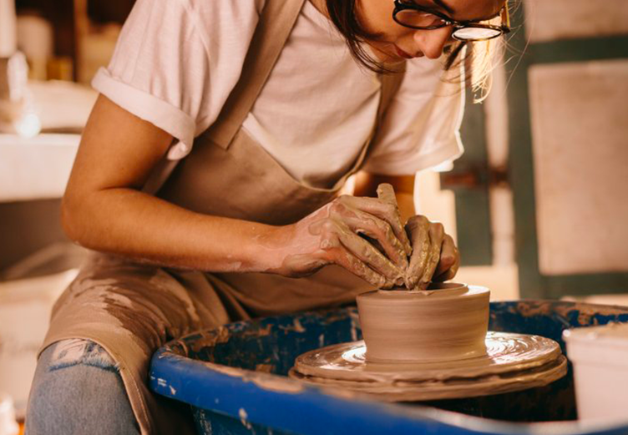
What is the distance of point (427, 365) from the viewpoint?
103 cm

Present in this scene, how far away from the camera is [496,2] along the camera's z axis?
109cm

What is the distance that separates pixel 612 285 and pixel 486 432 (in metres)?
2.34

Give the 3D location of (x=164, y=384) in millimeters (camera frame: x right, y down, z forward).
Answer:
(-183, 204, 968)

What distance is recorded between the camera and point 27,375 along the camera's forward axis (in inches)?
109

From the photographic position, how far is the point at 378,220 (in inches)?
40.4

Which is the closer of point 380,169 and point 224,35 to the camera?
point 224,35

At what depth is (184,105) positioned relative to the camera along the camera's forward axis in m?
1.17

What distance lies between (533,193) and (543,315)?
1500 millimetres

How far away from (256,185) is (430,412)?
2.44 feet

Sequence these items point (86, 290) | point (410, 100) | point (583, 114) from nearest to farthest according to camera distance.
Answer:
point (86, 290)
point (410, 100)
point (583, 114)

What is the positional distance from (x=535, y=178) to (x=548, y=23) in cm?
54

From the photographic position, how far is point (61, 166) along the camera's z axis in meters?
3.10

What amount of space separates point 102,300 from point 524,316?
71cm

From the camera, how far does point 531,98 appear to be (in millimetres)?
2767

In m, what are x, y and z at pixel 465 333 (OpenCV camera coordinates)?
(0.20, 0.16, 1.06)

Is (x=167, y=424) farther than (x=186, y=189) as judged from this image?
No

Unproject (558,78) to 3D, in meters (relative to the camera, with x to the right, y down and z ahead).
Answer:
(0.85, -0.48, 2.74)

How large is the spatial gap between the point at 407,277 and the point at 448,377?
0.16 metres

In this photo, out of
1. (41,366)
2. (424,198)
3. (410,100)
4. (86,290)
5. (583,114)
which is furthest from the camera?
(424,198)

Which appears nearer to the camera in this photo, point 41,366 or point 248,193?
point 41,366

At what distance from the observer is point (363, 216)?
103 centimetres

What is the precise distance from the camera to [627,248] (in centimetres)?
273
